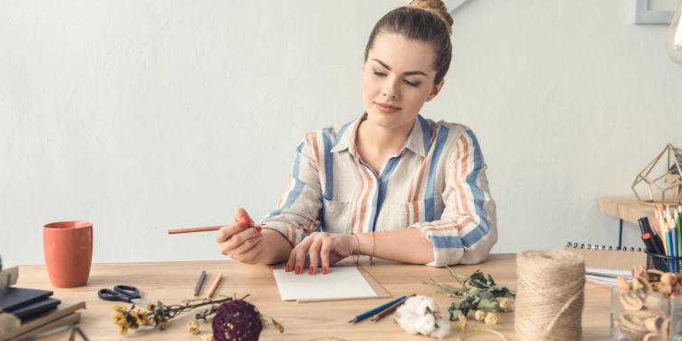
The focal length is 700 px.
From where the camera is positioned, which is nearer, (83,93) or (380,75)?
(380,75)

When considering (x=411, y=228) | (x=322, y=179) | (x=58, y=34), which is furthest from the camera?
(x=58, y=34)

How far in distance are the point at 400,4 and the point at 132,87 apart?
1.04m

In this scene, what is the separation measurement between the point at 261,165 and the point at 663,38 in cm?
164

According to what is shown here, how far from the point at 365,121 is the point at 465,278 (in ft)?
2.11

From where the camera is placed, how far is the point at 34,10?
2487 millimetres

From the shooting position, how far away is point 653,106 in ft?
9.04

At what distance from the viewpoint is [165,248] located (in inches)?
106

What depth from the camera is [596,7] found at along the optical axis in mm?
2699

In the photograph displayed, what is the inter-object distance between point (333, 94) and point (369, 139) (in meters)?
0.90

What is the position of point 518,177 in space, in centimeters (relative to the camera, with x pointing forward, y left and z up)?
(275, -70, -3)

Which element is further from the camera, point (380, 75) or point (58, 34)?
point (58, 34)

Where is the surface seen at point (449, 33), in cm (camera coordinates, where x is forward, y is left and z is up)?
(170, -26, 33)

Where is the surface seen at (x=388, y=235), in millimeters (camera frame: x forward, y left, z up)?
(1451, -98, -135)

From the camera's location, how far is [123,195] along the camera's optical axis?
2608mm

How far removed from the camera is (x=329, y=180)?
177cm

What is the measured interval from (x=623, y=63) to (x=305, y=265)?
6.15 ft

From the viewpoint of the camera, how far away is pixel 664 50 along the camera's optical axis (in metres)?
2.74

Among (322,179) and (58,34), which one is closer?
(322,179)

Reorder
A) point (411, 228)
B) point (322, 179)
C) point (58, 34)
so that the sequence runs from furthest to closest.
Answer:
point (58, 34) > point (322, 179) > point (411, 228)

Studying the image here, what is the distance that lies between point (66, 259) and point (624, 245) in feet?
7.47

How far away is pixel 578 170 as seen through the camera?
277 cm
